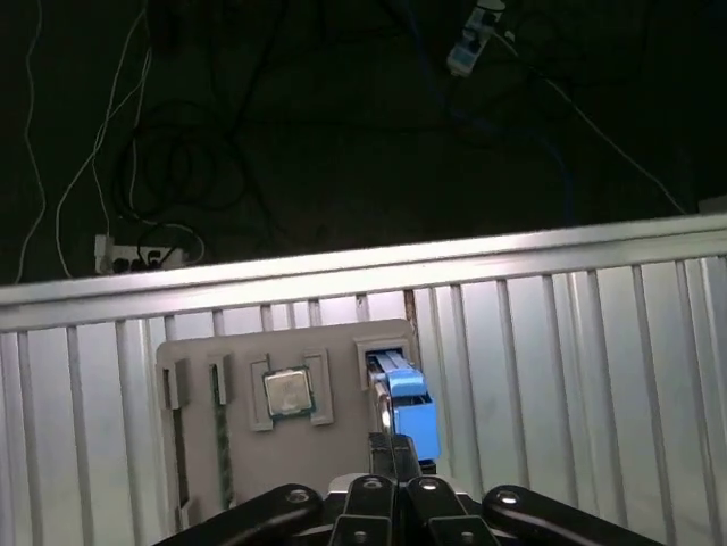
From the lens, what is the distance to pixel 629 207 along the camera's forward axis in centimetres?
125.7

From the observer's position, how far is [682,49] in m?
1.275

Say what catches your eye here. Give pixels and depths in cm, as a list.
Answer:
- chip (286, 393): 35.0 cm
- table (567, 341): 38.2 cm
- grey tray (232, 449): 35.7 cm
- disk (407, 407): 21.5 cm

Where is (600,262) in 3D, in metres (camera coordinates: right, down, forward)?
(0.204, -0.014, 0.385)

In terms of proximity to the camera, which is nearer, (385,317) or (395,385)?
(395,385)

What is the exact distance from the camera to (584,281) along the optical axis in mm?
384

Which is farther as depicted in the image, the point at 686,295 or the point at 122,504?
the point at 686,295

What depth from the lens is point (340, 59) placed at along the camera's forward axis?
1227 millimetres

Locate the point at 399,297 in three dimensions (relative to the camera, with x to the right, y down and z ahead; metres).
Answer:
(0.030, 0.016, 0.378)

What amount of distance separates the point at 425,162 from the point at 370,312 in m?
0.941

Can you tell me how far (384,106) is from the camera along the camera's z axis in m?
1.231

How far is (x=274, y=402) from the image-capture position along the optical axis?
35.0 centimetres

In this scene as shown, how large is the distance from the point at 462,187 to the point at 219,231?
2.206ft

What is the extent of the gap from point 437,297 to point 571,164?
1.072m

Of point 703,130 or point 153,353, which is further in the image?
point 703,130

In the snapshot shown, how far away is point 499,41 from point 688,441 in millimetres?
1184

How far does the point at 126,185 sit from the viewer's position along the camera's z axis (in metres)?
1.209

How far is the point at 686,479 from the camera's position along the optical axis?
1.246 feet
